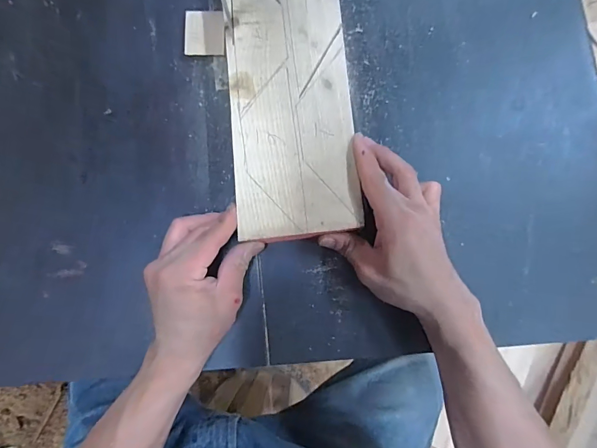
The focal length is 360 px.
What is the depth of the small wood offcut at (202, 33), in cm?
38.7
